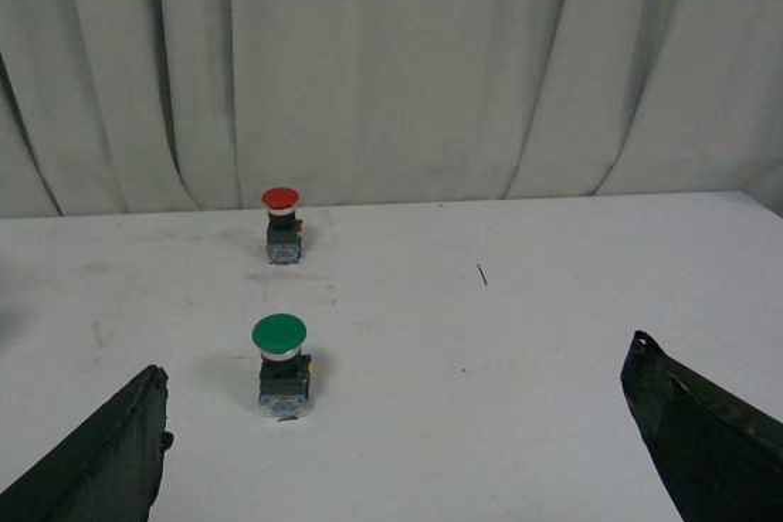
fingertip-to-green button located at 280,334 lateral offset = 43 mm to the left
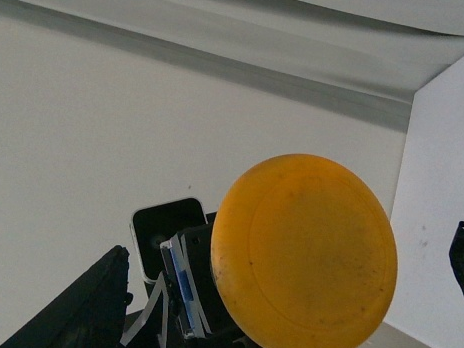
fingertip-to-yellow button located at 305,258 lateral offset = 4 mm to the right
